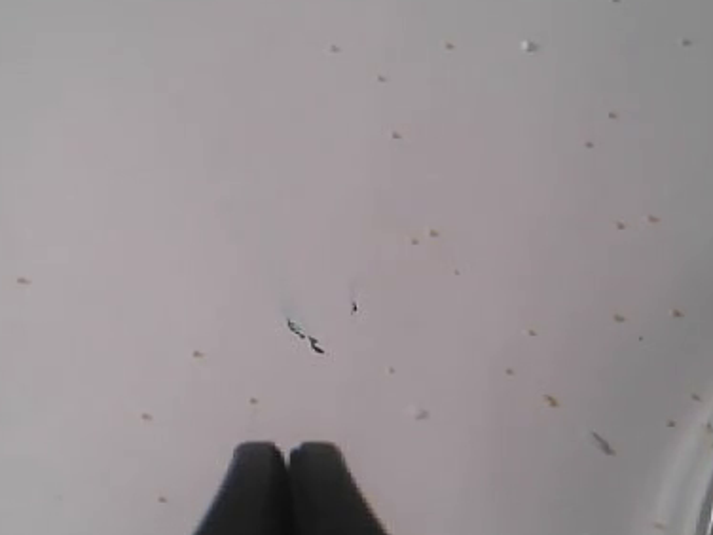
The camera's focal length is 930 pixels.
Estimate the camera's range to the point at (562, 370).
The point at (562, 370) has a depth from the camera of 0.273 meters.
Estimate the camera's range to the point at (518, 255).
The point at (518, 255) has a depth from the camera of 0.273 meters.
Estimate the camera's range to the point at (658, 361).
The point at (658, 361) has a depth from the camera of 0.274 meters.
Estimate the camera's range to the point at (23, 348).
The point at (23, 348) has a depth from the camera of 0.269 meters.
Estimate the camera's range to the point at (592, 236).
The point at (592, 236) has a depth from the camera of 0.274 meters.
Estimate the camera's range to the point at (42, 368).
The point at (42, 368) has a depth from the camera of 0.269 meters.
